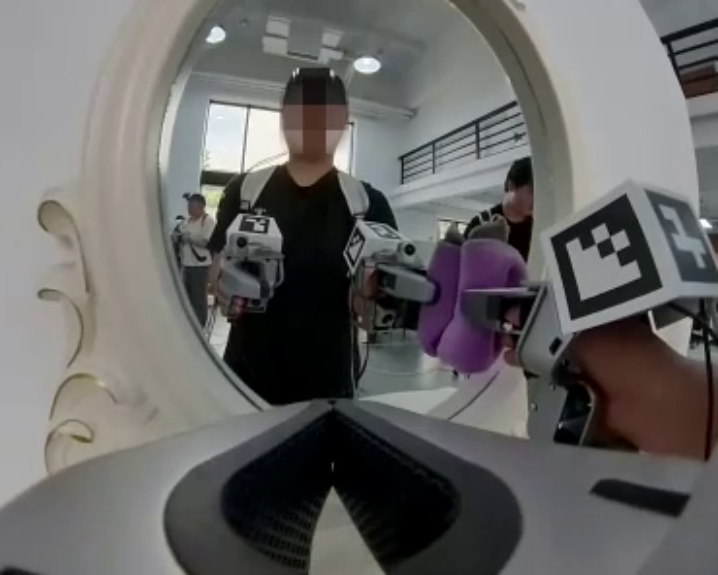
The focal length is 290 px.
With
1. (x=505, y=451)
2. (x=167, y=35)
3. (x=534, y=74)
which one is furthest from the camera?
(x=534, y=74)

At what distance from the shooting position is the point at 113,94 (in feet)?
0.45

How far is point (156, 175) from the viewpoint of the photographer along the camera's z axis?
177 mm

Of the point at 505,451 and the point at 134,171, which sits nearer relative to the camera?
the point at 505,451

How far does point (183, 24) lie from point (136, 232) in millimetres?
163

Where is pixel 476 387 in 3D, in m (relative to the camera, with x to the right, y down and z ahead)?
(0.142, 0.122, 0.341)

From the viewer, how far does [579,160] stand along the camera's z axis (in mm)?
328

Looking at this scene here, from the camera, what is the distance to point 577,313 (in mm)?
137

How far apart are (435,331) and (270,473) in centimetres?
26.2

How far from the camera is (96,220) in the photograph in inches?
5.83

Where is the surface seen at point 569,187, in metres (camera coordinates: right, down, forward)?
(0.278, -0.125, 0.331)

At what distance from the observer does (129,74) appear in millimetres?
138

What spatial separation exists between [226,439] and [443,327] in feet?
0.86

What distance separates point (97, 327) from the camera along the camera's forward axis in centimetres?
16.3

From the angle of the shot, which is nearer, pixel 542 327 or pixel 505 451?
pixel 505 451

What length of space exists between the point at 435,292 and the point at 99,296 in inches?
11.69

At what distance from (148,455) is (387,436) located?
6.8cm

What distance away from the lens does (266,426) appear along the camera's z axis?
8.8 cm

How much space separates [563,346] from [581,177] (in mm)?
320

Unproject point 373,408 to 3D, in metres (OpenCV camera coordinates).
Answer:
(0.006, 0.044, 0.103)

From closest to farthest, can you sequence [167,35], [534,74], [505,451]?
[505,451]
[167,35]
[534,74]

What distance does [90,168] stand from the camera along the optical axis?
0.461ft

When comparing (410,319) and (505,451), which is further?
(410,319)
